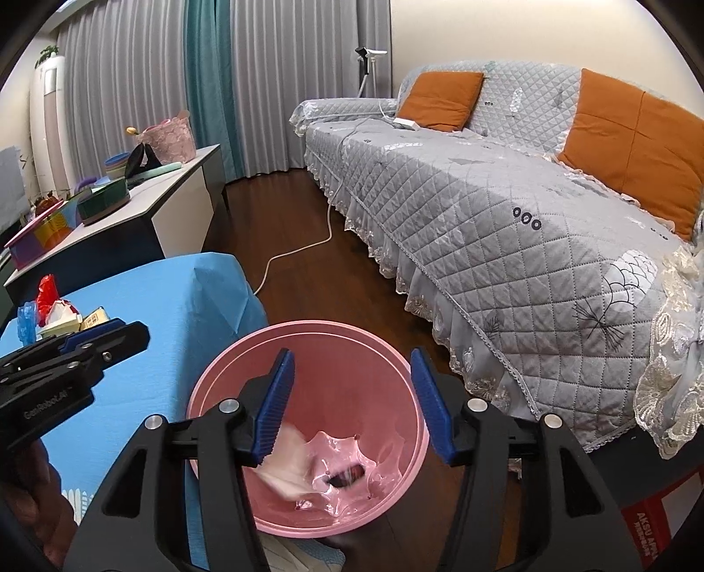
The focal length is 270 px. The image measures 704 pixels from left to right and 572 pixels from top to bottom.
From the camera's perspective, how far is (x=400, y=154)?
0.543 metres

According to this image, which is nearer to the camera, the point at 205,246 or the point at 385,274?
the point at 385,274

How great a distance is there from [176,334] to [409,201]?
48.4 centimetres

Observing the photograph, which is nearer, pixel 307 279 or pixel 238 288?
pixel 238 288

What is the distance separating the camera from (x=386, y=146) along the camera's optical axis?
610 mm

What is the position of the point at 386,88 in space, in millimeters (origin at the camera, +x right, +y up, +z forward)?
(289, 1689, 1814)

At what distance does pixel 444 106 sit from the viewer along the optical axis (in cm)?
101.1

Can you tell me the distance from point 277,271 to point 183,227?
1.332 ft

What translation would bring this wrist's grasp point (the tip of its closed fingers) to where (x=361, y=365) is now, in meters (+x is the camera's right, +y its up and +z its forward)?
(0.011, -0.059, 0.199)

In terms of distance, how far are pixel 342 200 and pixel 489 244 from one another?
74.2cm

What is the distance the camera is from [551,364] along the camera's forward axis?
27.2cm

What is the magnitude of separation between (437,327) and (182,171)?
2.618 ft

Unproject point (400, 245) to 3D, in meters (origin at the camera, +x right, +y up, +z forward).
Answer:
(0.115, 0.103, 0.632)

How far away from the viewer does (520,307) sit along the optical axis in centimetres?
31.3

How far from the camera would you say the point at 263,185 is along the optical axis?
5.823 ft

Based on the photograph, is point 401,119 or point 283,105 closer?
point 401,119

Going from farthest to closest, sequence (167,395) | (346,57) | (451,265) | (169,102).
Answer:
1. (346,57)
2. (169,102)
3. (451,265)
4. (167,395)

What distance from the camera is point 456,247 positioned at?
1.407ft

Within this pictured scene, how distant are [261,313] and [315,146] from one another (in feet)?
3.485

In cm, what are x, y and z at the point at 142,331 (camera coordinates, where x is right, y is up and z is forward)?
(-13.0, -2.6, 12.9)

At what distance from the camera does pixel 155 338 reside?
0.260 metres

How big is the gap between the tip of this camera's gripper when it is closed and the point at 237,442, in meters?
0.075

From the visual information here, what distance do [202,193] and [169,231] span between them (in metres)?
0.413

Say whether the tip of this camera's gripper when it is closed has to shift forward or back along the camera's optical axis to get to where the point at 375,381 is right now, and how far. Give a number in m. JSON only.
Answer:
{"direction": "forward", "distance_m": 0.193}

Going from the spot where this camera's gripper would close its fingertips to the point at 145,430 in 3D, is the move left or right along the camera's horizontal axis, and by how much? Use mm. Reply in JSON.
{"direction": "left", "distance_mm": 63}

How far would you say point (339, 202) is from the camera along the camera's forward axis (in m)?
1.018

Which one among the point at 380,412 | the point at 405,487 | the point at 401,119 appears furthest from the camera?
the point at 401,119
